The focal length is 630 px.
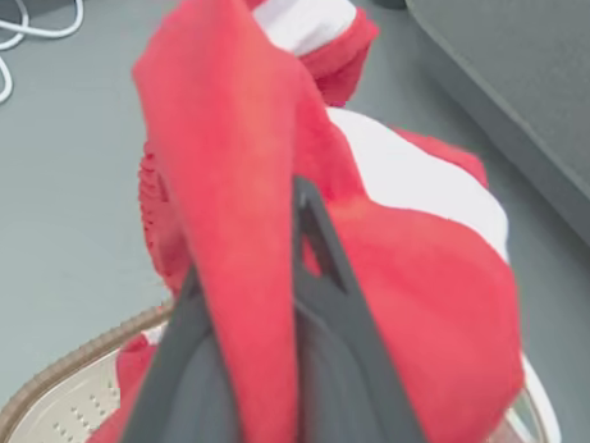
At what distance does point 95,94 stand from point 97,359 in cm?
36.8

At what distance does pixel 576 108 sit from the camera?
445mm

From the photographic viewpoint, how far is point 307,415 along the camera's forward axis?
71 millimetres

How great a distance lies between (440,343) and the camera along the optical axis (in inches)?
3.87

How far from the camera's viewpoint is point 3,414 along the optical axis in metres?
0.341

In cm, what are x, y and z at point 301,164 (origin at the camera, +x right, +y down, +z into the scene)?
(0.1, -0.9, 9.5)

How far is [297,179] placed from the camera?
0.291 ft

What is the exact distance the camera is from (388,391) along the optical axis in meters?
0.069

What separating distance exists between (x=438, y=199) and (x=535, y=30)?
0.392 metres

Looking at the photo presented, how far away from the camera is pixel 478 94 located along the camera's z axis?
55.1cm

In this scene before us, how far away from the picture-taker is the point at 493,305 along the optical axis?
102 millimetres

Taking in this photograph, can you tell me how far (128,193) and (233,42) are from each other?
0.530 m

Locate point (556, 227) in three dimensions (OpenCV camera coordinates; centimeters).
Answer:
(25.0, 0.5, 60.3)

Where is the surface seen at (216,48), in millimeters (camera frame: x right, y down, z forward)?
(-11, -25, 86)

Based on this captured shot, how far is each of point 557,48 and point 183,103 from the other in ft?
1.381

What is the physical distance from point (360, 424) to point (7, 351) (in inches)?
20.46

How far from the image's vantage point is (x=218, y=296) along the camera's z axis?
0.241 ft
